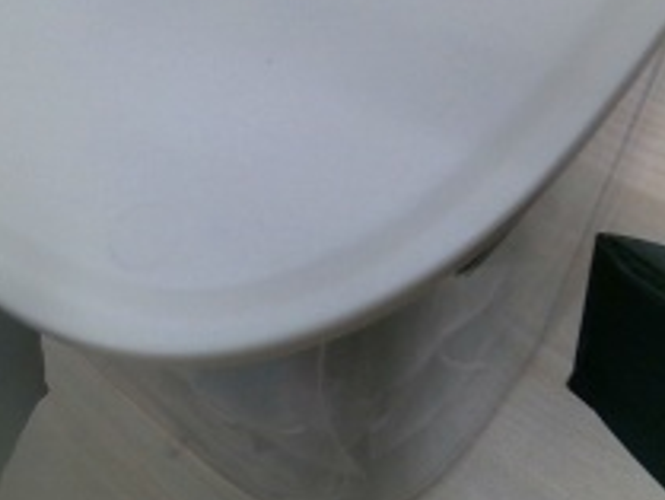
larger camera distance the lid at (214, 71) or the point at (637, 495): the point at (637, 495)
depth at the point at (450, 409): 13.7 centimetres
